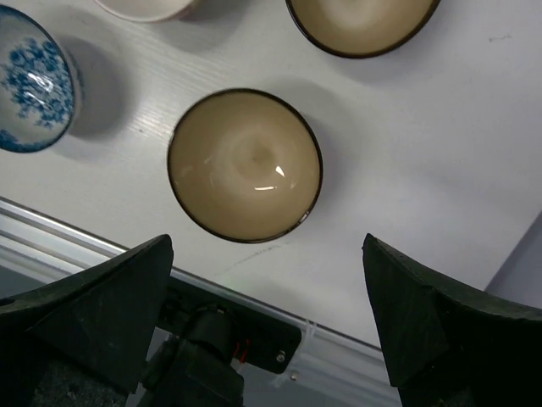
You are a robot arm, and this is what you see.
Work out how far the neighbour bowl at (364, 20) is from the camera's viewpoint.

276 millimetres.

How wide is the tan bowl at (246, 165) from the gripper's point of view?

127 millimetres.

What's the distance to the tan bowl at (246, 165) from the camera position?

330 millimetres.

